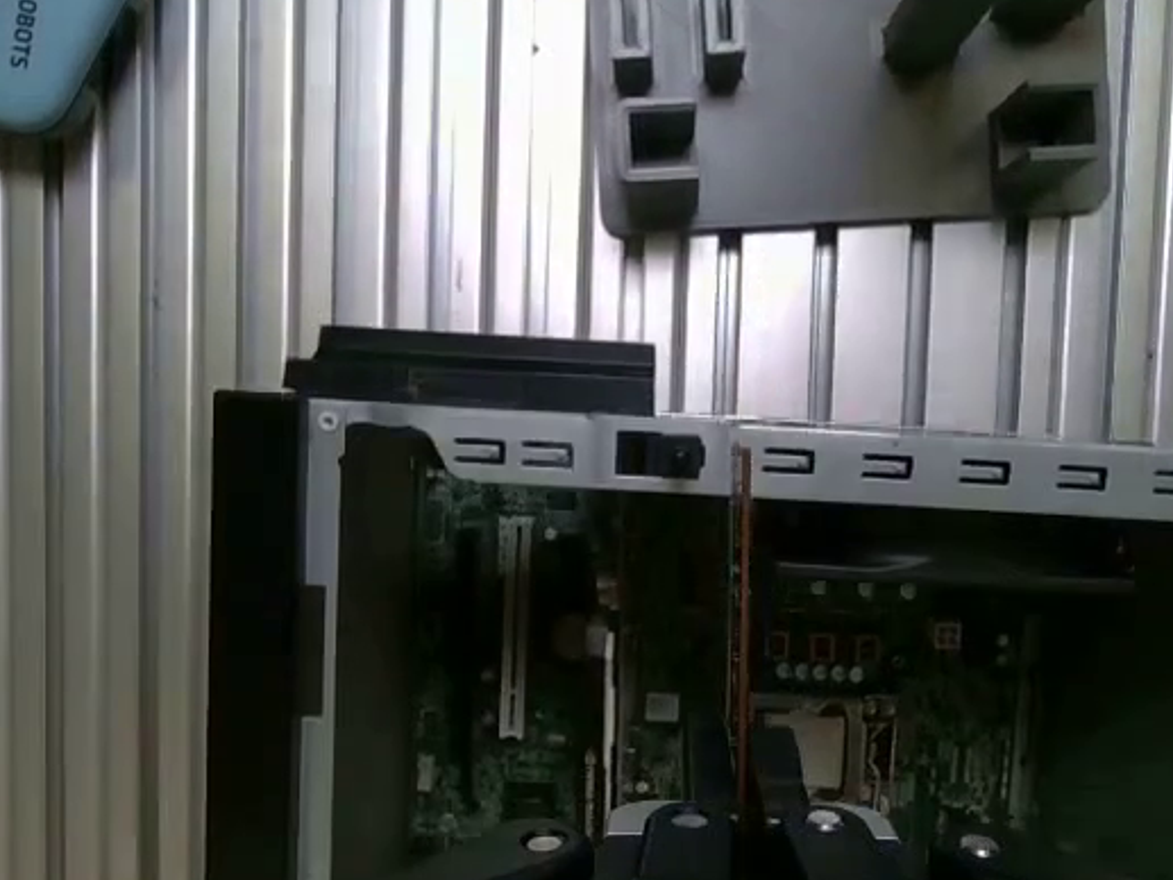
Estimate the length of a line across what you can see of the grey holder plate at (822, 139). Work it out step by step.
Physical span ≈ 20.7 cm
Edge pixels: (590, 83), (1105, 71)
Apparent span = √((1105 - 590)² + (83 - 71)²) = 515 px
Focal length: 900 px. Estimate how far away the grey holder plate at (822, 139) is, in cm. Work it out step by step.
Distance from the camera = focal length · physical span / apparent span = 900 · 20.7 / 515 = 36.2 cm
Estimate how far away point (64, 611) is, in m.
0.374
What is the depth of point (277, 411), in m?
0.200
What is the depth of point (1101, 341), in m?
0.368
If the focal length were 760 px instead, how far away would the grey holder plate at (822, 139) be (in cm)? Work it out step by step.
Distance from the camera = focal length · physical span / apparent span = 760 · 20.7 / 515 = 30.5 cm
